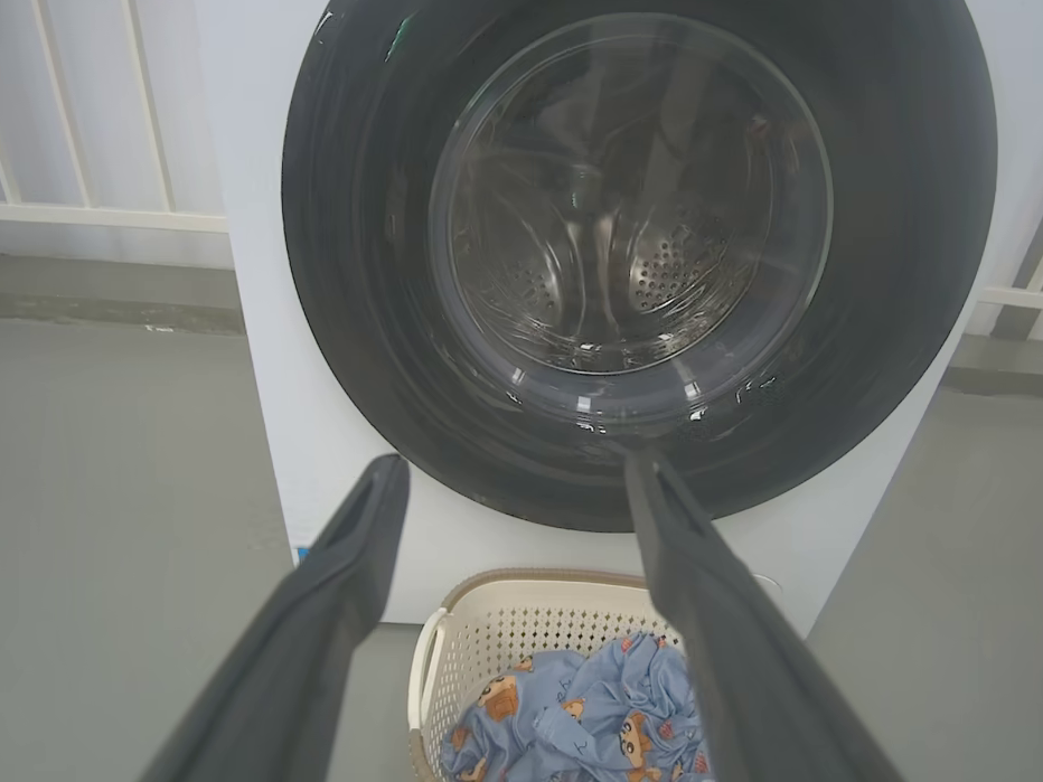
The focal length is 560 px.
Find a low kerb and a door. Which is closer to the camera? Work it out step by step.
Low kerb: at (18, 295), depth ≈ 113.4 cm
Door: at (354, 255), depth ≈ 39.2 cm
Compare the depths: 39.2 < 113.4
Answer: door
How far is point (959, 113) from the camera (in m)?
0.322
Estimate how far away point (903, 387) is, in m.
0.406
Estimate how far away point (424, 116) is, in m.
0.362
